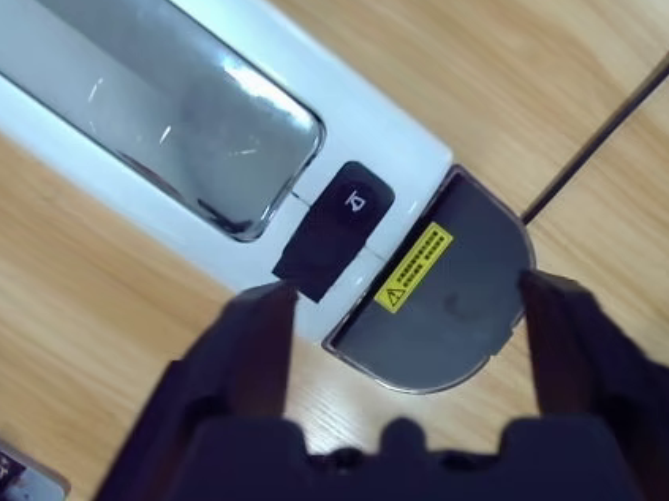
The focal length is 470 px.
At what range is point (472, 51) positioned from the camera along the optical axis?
0.368 meters

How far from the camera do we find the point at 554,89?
36.3 centimetres

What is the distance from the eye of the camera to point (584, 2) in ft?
1.174

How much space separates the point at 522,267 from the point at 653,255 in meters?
0.238

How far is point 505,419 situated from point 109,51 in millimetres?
371

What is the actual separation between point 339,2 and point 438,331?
0.274 meters

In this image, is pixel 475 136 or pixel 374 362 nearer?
pixel 374 362

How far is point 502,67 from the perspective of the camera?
0.366 m

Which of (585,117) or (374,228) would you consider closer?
(374,228)

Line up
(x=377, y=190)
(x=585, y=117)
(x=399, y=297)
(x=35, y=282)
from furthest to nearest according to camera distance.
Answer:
1. (x=35, y=282)
2. (x=585, y=117)
3. (x=399, y=297)
4. (x=377, y=190)

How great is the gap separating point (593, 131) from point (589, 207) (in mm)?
59

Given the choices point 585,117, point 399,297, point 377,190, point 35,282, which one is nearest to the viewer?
point 377,190

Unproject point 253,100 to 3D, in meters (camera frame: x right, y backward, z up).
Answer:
(-0.025, -0.164, 0.048)

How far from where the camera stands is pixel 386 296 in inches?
8.46

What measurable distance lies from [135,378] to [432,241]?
0.303 metres

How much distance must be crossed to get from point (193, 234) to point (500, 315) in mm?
136

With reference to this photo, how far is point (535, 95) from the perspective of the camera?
0.365 metres

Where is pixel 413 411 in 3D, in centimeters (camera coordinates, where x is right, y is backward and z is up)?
(6.7, -38.7, -13.9)

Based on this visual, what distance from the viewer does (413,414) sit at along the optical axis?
0.387 m

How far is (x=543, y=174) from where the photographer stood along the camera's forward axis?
36.8cm

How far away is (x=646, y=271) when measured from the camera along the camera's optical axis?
366 mm

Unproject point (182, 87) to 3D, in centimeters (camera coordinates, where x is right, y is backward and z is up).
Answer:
(-4.8, -16.6, 5.1)

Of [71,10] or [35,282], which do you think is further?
[35,282]
